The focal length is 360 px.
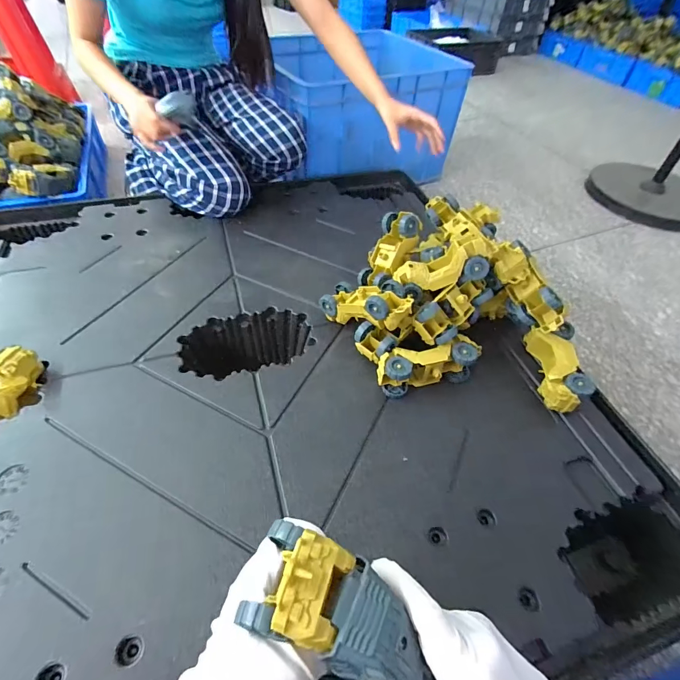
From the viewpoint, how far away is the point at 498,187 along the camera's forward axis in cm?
123.2

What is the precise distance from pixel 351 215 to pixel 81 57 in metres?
0.624

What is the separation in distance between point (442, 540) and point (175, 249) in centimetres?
71.3

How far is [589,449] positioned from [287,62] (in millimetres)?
1343

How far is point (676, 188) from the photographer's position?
1115mm

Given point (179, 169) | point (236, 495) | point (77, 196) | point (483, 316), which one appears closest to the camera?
point (236, 495)

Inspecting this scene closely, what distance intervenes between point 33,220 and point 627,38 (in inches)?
108.28

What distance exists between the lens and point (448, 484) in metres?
0.498

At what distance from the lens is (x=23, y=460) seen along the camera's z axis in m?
0.489

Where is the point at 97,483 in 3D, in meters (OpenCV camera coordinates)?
(-0.308, 0.183, 0.463)

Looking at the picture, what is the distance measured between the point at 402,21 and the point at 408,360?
8.502ft

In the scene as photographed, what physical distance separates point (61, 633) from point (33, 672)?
0.033m

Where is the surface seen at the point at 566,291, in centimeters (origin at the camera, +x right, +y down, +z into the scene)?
(57.2, -12.2, 92.1)

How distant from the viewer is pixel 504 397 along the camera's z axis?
582 mm

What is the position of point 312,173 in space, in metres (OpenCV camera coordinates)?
(-0.076, -0.466, 1.019)

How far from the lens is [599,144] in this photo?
1429 mm

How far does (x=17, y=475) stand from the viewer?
1.550ft

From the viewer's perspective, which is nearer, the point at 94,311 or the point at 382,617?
the point at 382,617

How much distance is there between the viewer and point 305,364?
1.984 ft

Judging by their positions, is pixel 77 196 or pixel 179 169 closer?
pixel 179 169

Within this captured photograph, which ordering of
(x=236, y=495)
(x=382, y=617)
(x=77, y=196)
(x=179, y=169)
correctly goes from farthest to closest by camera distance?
(x=77, y=196), (x=179, y=169), (x=236, y=495), (x=382, y=617)

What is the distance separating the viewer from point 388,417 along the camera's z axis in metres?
0.547

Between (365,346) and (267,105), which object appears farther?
(267,105)
